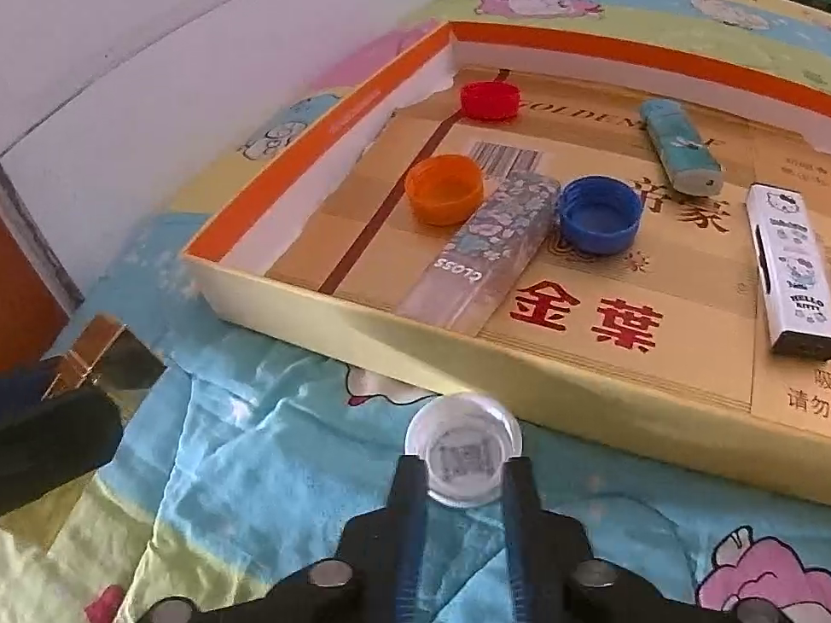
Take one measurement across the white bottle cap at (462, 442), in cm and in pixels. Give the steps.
Actual size: about 2.9 cm
Endpoints: (434, 499), (486, 397)
Size in the image = sqrt((486 - 434)^2 + (499 - 397)^2) = 114 px
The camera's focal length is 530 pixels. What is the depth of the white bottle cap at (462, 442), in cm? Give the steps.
Distance from the camera = focal length * actual size / size in the image = 530 * 2.9 / 114 = 13.5 cm
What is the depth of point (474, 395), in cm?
13.3
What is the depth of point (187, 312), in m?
0.18
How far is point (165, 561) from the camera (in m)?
0.12
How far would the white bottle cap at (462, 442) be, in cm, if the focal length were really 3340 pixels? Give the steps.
Distance from the camera = focal length * actual size / size in the image = 3340 * 2.9 / 114 = 85.0 cm
